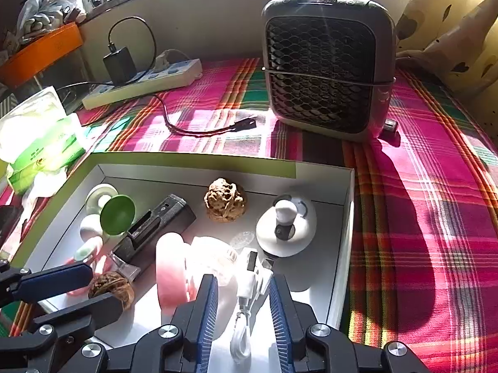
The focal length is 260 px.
Would the power strip lead if the walnut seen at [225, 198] and the power strip got reeled in toward the camera together?
no

In a depth map coloured red for near and blue for far, would the walnut be redder than the power strip?
yes

Trimming the picture strip by strip from its bottom, does the walnut survive longer than the power strip?
no

